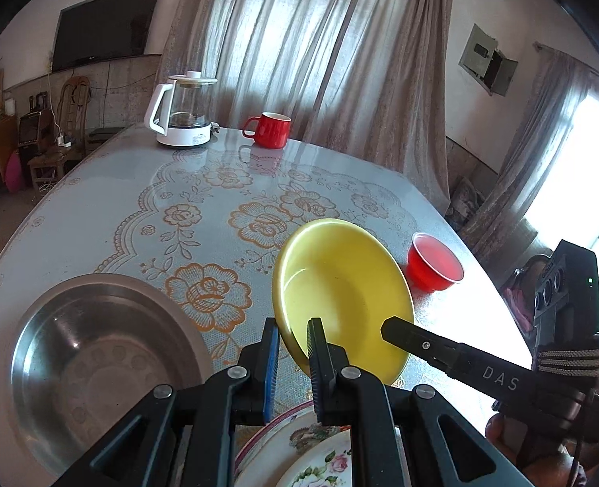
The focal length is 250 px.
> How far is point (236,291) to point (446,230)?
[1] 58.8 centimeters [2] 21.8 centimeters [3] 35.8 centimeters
1
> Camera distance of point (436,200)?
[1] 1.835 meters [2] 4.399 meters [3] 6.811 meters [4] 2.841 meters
1
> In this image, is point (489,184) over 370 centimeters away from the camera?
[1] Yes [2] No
2
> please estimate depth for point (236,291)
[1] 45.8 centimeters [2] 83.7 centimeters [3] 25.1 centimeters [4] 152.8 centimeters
3
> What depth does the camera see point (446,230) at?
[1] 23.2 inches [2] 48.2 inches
1
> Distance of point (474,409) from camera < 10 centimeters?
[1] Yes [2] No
2
